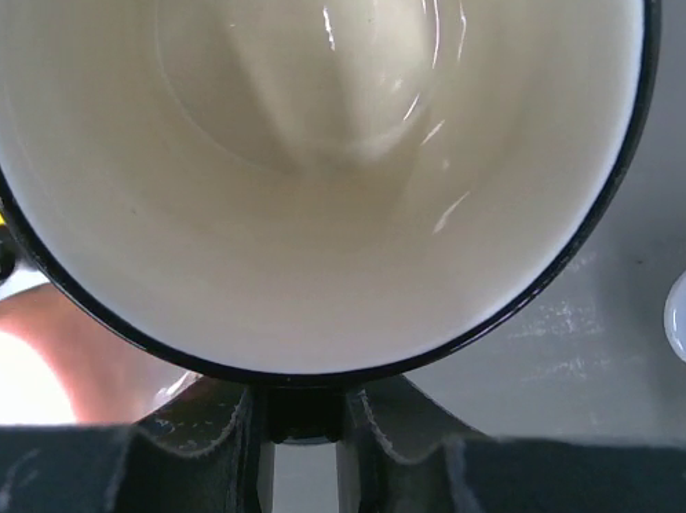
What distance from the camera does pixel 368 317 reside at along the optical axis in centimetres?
9.4

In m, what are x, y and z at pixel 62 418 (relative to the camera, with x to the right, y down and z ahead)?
(-0.109, 0.063, 0.204)

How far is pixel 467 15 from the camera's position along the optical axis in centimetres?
11.3

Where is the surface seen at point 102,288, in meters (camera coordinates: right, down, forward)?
(-0.037, 0.005, 0.081)

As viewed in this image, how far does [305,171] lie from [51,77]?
2.39 inches

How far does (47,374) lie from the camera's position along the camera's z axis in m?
0.201

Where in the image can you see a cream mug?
(296, 123)

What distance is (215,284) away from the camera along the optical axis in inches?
3.83

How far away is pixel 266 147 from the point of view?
13.0 centimetres

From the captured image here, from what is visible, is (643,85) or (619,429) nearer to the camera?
(643,85)

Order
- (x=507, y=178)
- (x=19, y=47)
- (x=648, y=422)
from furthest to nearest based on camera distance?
(x=648, y=422) → (x=507, y=178) → (x=19, y=47)

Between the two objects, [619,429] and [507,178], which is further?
[619,429]

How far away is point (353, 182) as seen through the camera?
4.99 inches

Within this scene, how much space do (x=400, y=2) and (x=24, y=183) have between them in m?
0.090

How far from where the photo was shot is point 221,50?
122mm

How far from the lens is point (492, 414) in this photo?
0.953ft

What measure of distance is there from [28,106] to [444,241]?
0.074 meters

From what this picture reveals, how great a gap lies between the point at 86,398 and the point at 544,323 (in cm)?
21.6
